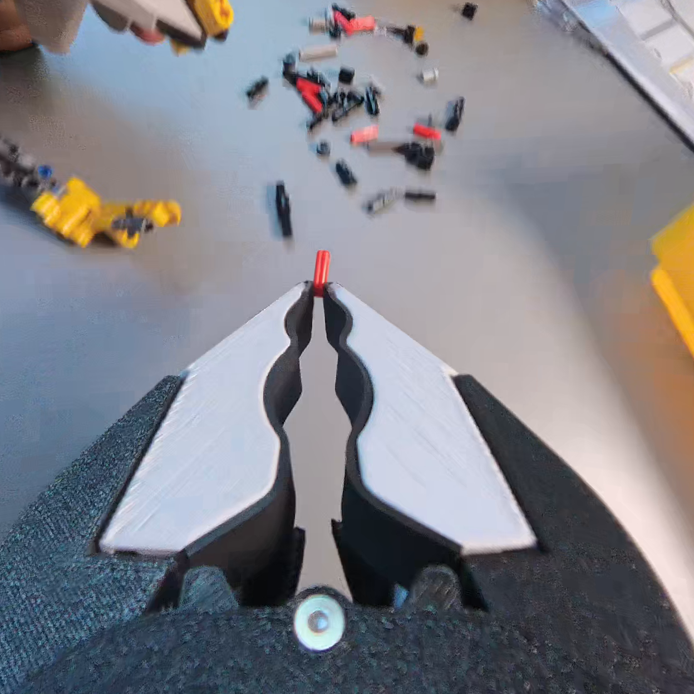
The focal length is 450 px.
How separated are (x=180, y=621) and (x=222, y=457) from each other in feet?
0.092

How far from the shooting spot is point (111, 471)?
73mm

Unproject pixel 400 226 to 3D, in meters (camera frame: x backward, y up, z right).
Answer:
(-0.230, 0.063, 0.027)

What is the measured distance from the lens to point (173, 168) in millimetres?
223

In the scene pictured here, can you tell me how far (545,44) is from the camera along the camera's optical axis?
0.290 m

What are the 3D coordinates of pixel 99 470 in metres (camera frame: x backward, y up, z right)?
(-0.073, -0.020, -0.041)

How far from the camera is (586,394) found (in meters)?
0.214

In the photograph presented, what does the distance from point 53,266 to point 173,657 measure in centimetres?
20.1

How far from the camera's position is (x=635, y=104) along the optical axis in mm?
283

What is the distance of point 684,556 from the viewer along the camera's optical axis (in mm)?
196

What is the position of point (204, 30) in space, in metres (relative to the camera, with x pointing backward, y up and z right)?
(-0.148, 0.109, -0.049)

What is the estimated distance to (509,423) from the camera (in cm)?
8.6

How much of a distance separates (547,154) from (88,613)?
290 millimetres

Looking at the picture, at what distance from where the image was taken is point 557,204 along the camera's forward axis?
24.9 cm

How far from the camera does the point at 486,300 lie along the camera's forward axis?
8.78 inches
